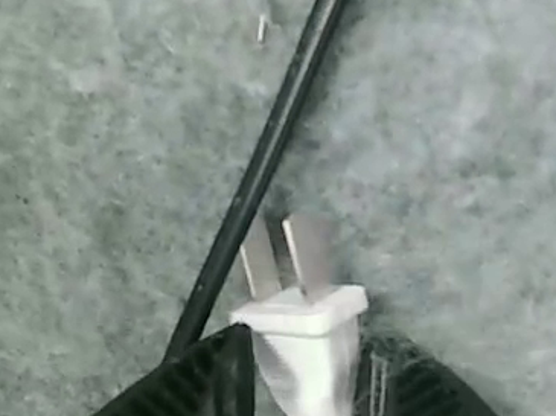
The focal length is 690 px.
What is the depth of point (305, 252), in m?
0.127
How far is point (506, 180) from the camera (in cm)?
11.8
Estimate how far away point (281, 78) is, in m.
0.126
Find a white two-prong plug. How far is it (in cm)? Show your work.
Pixel: (305, 323)
Endpoints: (266, 382), (358, 334)
Span in the image = sqrt((358 - 266)^2 + (382 - 334)^2) = 104 px
Real span: about 1.9 cm
Distance = focal length * real span / span in the image = 690 * 1.9 / 104 = 12.6 cm
